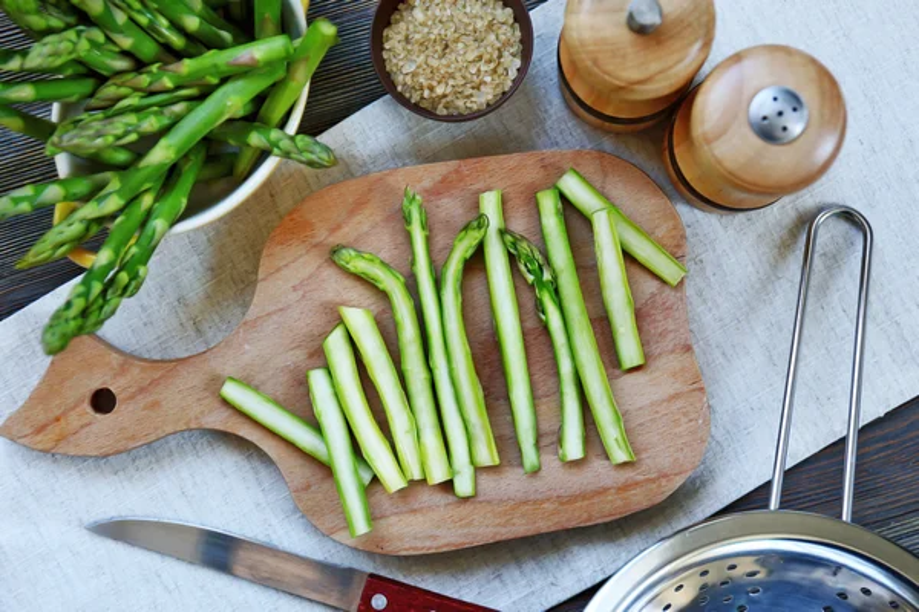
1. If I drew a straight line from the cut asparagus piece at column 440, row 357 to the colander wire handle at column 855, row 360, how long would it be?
That's roughly 18 centimetres.
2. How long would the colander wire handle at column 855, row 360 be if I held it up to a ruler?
Probably 13 centimetres.
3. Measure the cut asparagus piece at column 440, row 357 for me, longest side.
close to 13 centimetres
